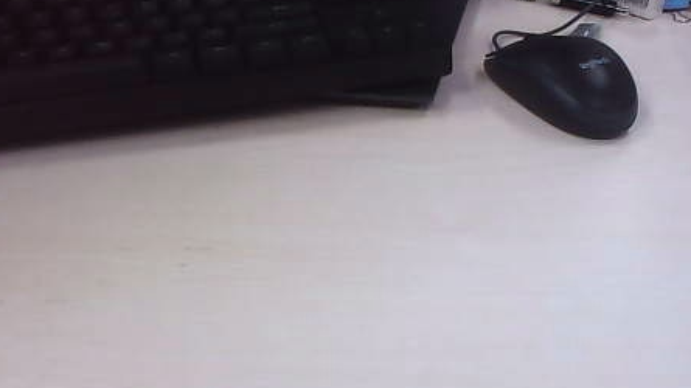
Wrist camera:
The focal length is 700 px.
approx. length of the black mouse - 8.8 centimeters
viewer distance to the black mouse - 39.9 centimeters
distance from the black keyboard near (114, 45) to the black mouse near (573, 81) - 25.3 centimeters
